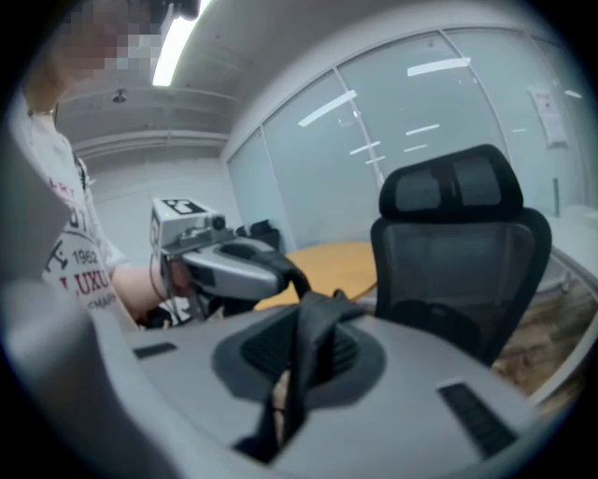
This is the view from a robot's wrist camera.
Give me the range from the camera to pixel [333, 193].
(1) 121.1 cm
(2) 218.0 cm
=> 1
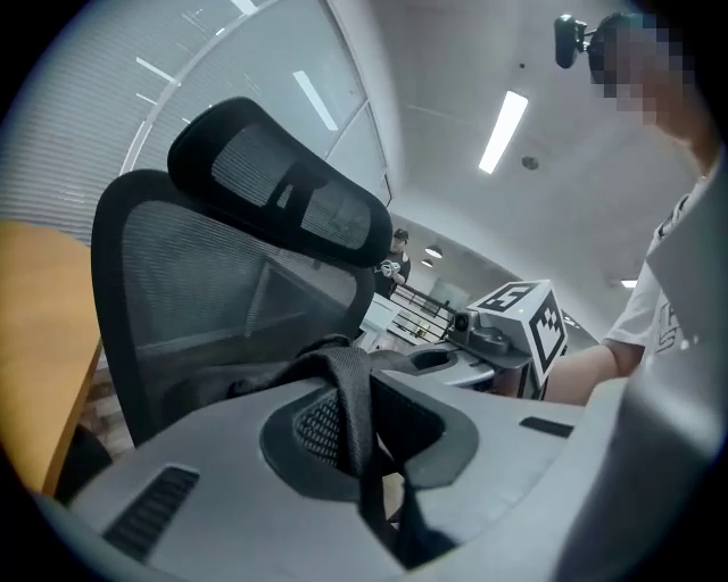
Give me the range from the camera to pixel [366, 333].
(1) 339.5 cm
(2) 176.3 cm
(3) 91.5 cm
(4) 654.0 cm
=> 3
